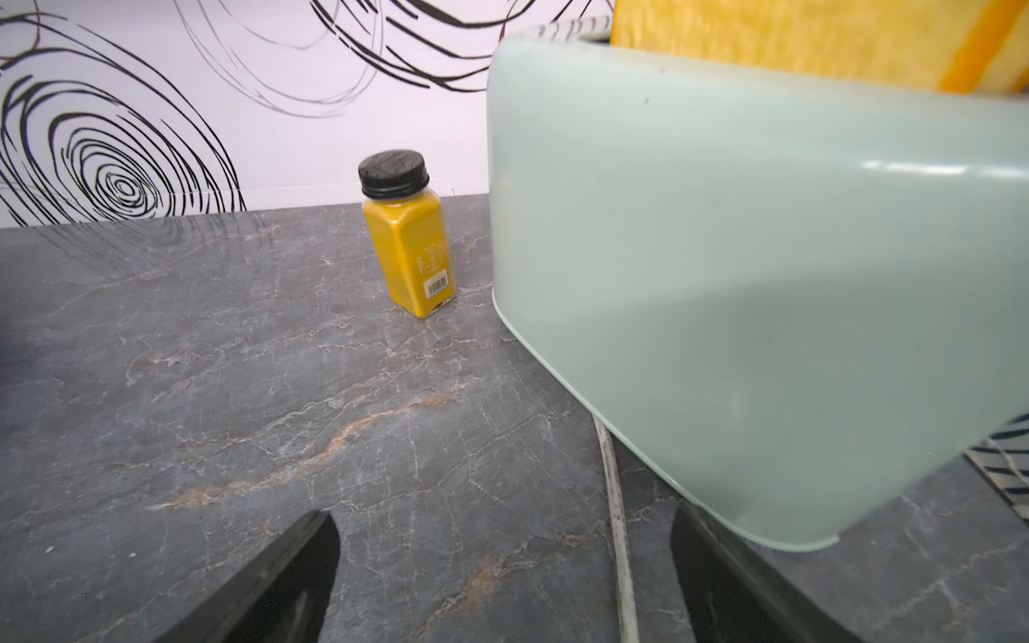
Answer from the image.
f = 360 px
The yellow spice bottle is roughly 5.3 cm across.
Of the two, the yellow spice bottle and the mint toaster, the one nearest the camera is the mint toaster.
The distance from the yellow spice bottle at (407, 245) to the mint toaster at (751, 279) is 19.7 cm.
